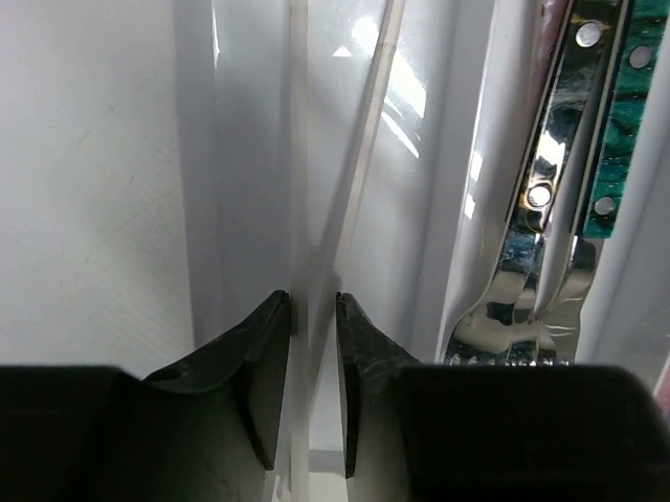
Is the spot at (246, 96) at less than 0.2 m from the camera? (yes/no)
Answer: yes
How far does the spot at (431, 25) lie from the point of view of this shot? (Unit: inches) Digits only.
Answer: 5.0
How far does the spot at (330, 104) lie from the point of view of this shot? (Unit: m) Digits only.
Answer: 0.136
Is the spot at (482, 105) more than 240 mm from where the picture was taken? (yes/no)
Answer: no
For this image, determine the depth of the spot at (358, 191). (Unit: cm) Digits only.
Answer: 14.6
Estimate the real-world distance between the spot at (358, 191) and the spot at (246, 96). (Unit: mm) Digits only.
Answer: 49
